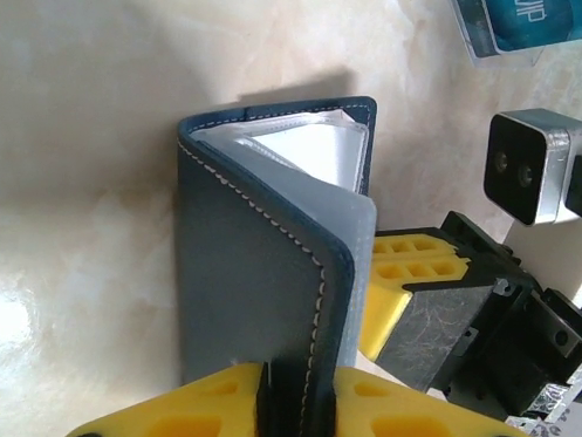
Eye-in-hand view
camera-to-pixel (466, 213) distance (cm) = 34
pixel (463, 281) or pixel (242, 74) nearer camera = pixel (242, 74)
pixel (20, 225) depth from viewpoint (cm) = 10
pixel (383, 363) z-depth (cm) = 19
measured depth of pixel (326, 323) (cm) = 7
